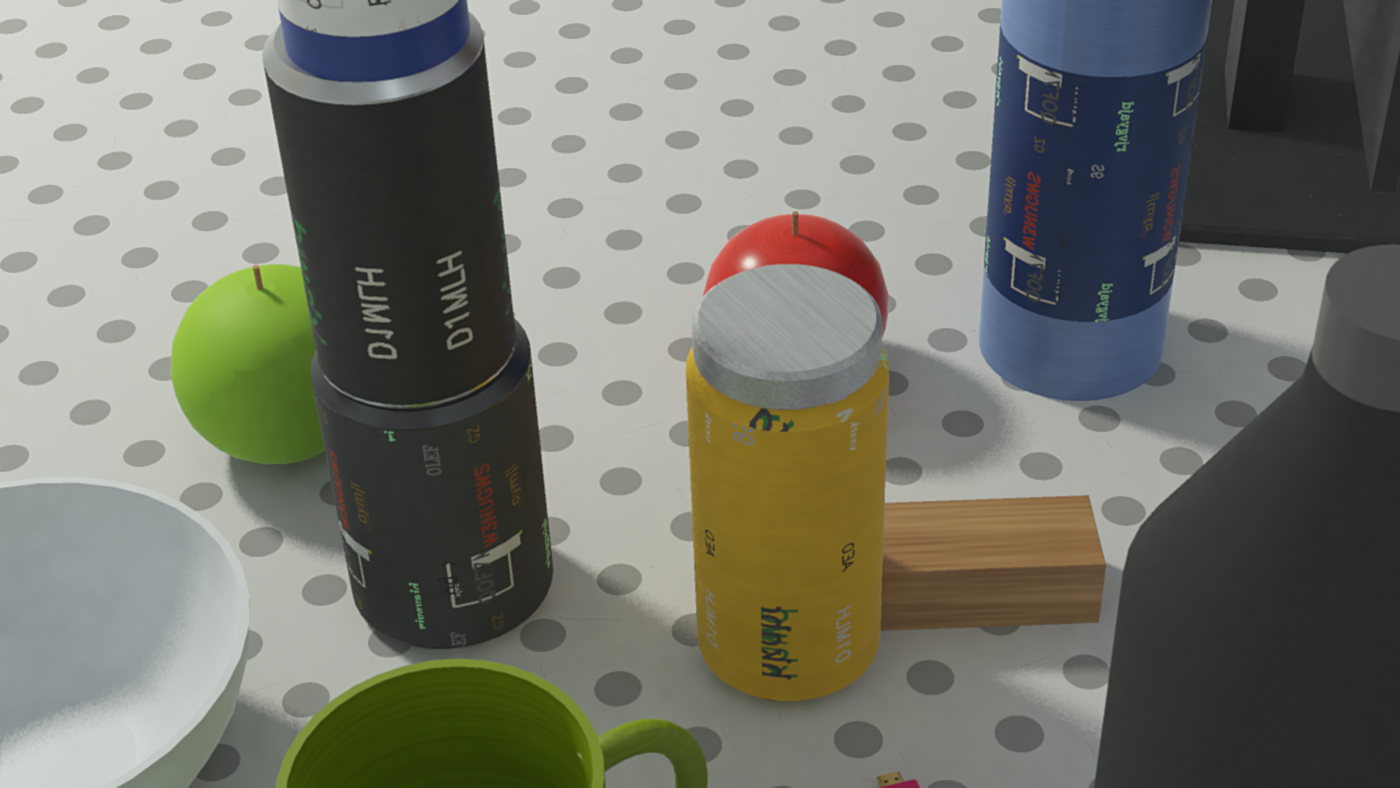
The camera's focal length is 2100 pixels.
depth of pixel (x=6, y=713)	29 in.
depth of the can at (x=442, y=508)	28 in.
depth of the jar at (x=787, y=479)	26 in.
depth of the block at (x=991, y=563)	29 in.
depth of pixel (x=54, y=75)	42 in.
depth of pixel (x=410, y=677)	24 in.
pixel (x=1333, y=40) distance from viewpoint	41 in.
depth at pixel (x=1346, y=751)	16 in.
